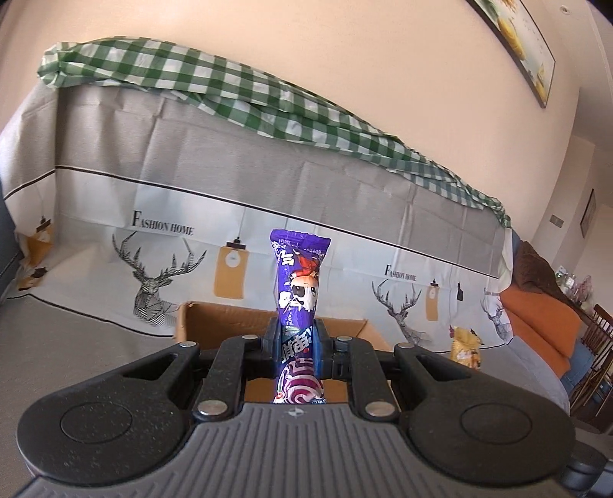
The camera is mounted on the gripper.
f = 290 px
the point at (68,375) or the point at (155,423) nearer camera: The point at (155,423)
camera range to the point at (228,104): 47 centimeters
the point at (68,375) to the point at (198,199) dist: 39 centimeters
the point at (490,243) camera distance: 100 centimeters
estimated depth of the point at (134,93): 41 centimeters
